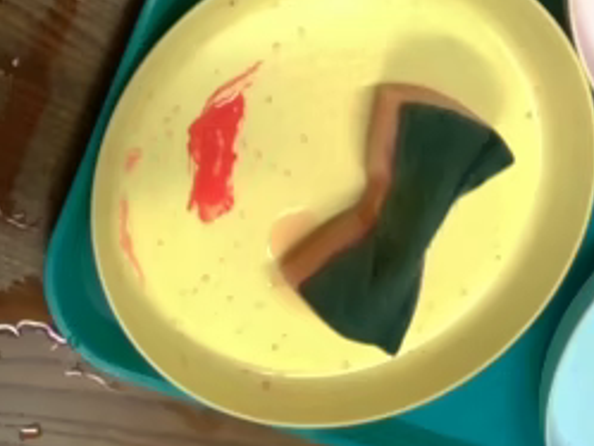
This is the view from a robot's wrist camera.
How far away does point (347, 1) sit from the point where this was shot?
0.283 m

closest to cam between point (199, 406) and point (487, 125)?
point (487, 125)

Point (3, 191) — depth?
0.275 m

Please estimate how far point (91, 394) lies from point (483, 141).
0.180 m

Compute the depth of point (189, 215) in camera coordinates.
0.296 m

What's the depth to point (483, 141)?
0.285 m

